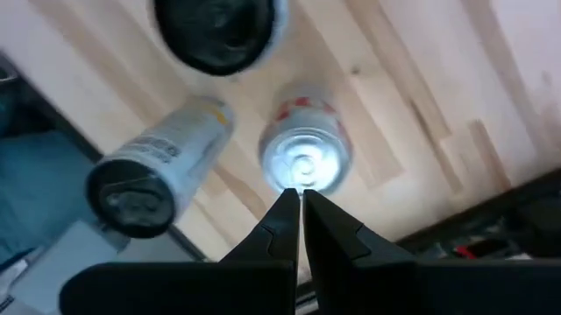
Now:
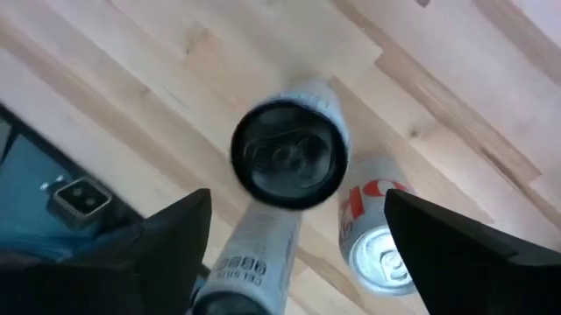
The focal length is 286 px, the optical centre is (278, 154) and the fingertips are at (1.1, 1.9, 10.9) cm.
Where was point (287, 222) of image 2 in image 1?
[213, 127]
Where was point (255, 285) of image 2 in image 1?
[162, 161]
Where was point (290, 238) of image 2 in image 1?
[212, 141]
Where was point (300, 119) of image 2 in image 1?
out of view
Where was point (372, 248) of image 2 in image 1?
[287, 149]
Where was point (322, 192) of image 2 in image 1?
[242, 63]
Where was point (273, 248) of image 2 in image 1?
[191, 142]
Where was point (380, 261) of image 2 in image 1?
[292, 163]
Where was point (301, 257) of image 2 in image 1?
[221, 176]
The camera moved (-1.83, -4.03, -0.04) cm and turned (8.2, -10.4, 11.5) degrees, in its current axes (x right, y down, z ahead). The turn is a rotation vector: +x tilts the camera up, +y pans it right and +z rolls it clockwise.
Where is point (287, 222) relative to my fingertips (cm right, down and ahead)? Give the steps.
Same point in image 1: (213, 127)
Lens distortion: small
With the camera's turn undone = (213, 127) rotated by (-8.2, 10.4, -11.5) degrees = (266, 176)
Shift in y = 176 - 222 = -46 px
Pixels from centre = 176 - 154 = 22 px
Depth = (focal length * move down - pixels from centre * move ahead) / shift = (286 * (-4.03) - 22 * (-0.04)) / (-46) = (-1152.58 - (-0.88)) / (-46) = -1151.7 / (-46) = 25.0 cm
Right of the camera = (x - centre x) * depth / focal length = (287 - 278) * 25.0 / 286 = 0.8 cm
Down from the camera = (y - centre y) * depth / focal length = (222 - 154) * 25.0 / 286 = 5.9 cm
From the fingertips = (right, down, depth) - fingertips = (0.8, 5.9, 25.0) - (1.1, 1.9, 10.9) = (-0.3, 4.0, 14.1) cm
Between the fingers? no
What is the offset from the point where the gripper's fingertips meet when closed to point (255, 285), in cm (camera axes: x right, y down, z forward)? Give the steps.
Same point in image 1: (162, 161)
Lens distortion: small
With the camera's turn undone = (162, 161) rotated by (-8.2, 10.4, -11.5) degrees = (225, 218)
Shift in y = 218 - 285 = -67 px
Pixels from centre = 218 - 154 = 64 px
Depth = (focal length * move down - pixels from centre * move ahead) / shift = (286 * (-4.03) - 64 * (-0.04)) / (-67) = (-1152.58 - (-2.56)) / (-67) = -1150.02 / (-67) = 17.2 cm
Right of the camera = (x - centre x) * depth / focal length = (255 - 278) * 17.2 / 286 = -1.4 cm
Down from the camera = (y - centre y) * depth / focal length = (285 - 154) * 17.2 / 286 = 7.9 cm
From the fingertips = (right, down, depth) - fingertips = (-1.4, 7.9, 17.2) - (1.1, 1.9, 10.9) = (-2.5, 6.0, 6.3) cm
Between the fingers? no
